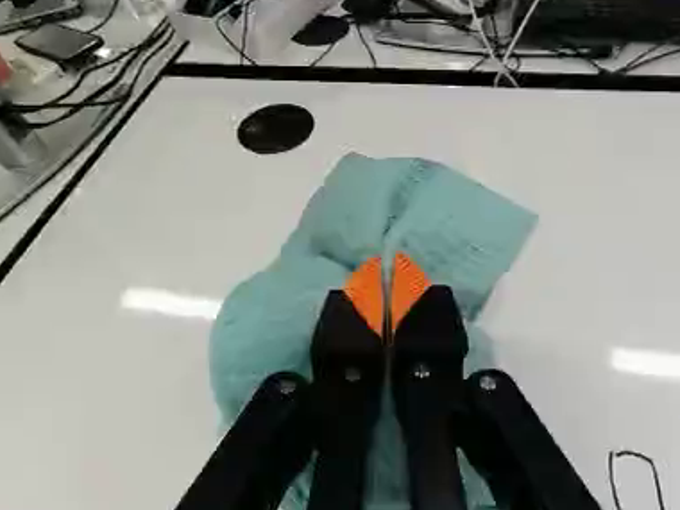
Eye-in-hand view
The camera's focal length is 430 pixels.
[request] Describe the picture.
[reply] A black gripper with orange tips is over a crumpled teal cloth on a glossy white table, with cables and electronics in the background.
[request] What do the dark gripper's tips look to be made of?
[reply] The tips look like ridged orange plastic or rubber.
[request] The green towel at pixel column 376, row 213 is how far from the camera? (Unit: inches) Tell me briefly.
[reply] Close to 8.2 inches.
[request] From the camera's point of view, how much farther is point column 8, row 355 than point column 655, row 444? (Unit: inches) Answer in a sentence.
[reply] Point column 8, row 355 is farther by 3.5 inches.
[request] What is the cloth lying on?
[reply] The cloth is lying on a white tabletop.
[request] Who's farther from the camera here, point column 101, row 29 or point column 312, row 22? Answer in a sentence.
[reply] Point column 101, row 29 is the farther one.
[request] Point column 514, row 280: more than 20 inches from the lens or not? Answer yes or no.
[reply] No
